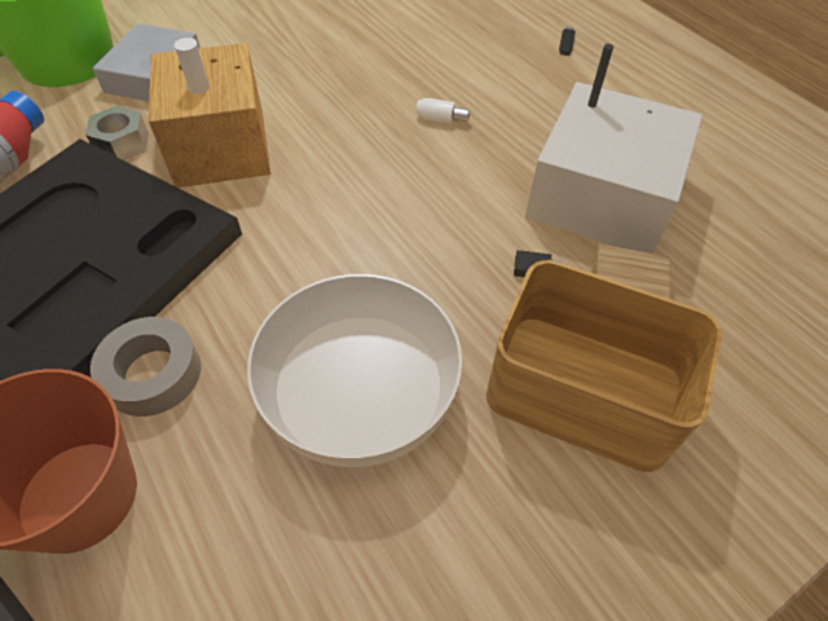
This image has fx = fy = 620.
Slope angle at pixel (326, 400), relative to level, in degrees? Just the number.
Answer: 0
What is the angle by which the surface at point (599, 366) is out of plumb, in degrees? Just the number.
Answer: 90
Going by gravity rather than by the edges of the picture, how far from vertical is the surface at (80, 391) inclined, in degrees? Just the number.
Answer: 12
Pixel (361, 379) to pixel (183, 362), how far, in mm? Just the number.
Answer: 103
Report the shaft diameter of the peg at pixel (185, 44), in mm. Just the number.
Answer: 15
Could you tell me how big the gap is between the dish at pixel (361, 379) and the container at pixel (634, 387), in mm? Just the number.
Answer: 17
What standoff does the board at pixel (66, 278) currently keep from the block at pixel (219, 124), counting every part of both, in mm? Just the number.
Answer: 9
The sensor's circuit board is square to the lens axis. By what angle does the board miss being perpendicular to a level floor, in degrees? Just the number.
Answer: 54
